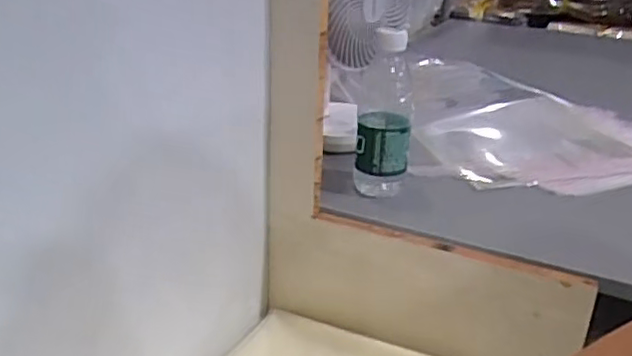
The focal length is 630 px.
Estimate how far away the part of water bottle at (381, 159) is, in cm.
68.8
